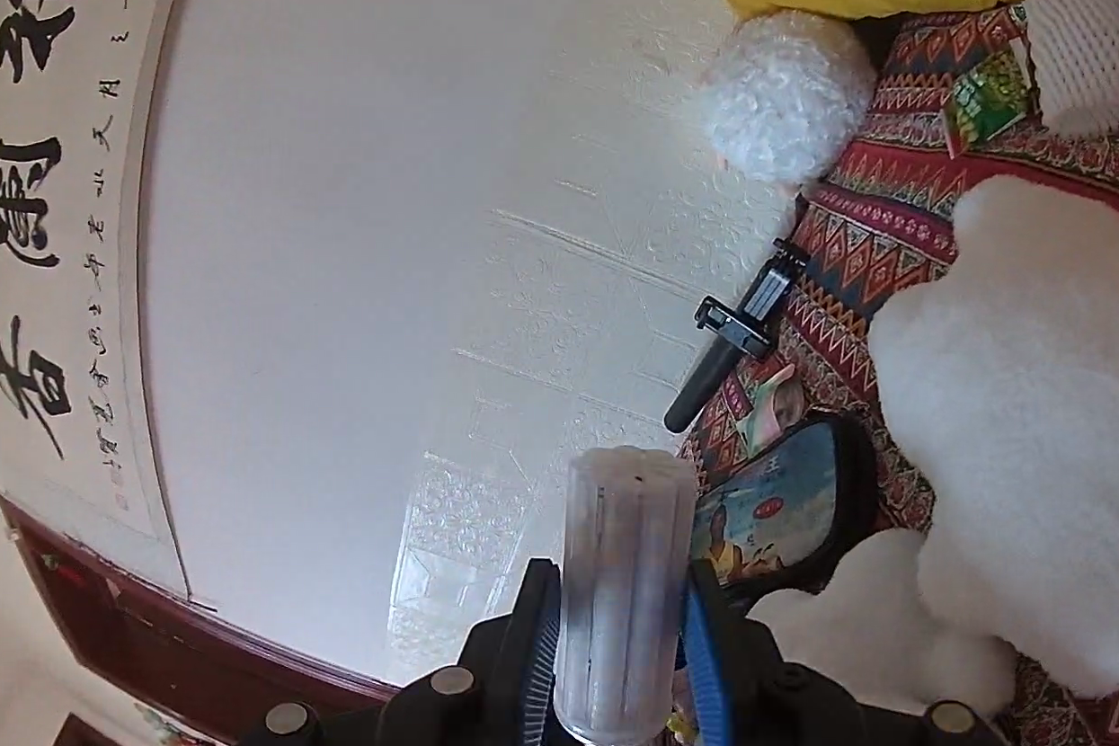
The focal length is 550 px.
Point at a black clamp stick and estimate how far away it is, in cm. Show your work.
Position in the image: (742, 333)
Opposite edges: (702, 302), (749, 355)
Size in the image = sqrt((749 - 702)^2 + (355 - 302)^2) = 71 px
Physical size ≈ 6.6 cm
Distance = focal length * physical size / size in the image = 550 * 6.6 / 71 = 51.1 cm
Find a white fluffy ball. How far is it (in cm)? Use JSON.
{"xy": [787, 89], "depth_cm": 40.8}
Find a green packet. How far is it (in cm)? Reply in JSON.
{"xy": [991, 97], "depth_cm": 22.4}
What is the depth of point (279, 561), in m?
0.847
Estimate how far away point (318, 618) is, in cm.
92.3
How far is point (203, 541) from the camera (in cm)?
83.1
